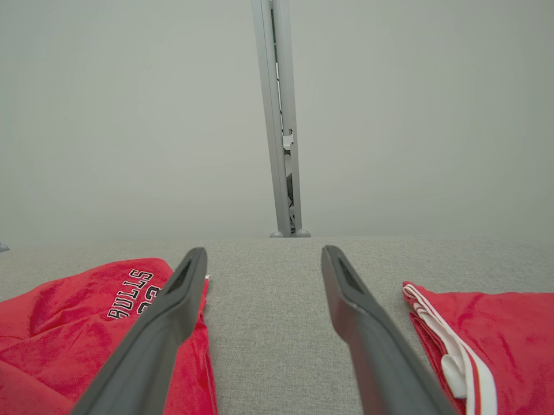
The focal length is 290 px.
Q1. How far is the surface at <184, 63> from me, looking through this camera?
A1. About 24.5 inches.

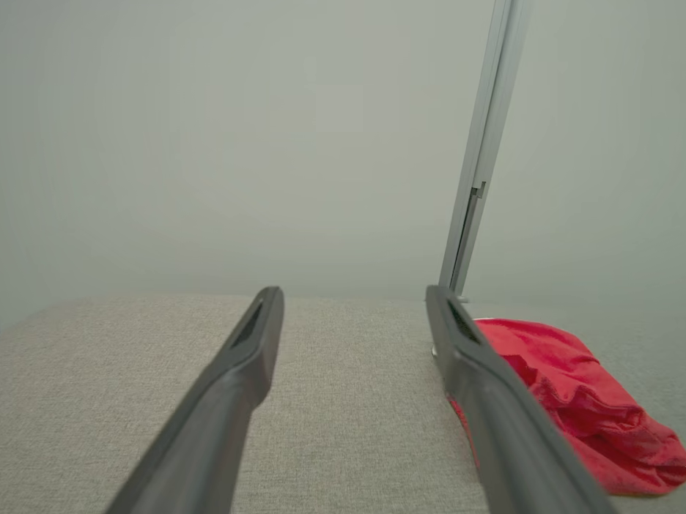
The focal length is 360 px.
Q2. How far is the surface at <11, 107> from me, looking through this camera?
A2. About 23.2 inches.

